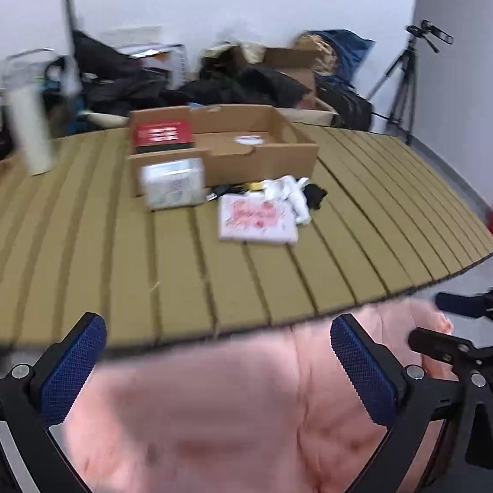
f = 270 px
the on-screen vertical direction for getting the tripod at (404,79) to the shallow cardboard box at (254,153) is down
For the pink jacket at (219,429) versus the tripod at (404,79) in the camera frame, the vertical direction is down.
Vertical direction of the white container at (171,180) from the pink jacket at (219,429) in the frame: up
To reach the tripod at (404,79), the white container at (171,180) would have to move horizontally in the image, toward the right.
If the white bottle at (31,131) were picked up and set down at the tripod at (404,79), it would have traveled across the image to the right.
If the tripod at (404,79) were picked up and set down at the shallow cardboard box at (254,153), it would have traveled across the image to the left.
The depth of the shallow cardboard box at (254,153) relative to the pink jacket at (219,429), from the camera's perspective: farther.
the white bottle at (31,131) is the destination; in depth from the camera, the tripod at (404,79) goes closer
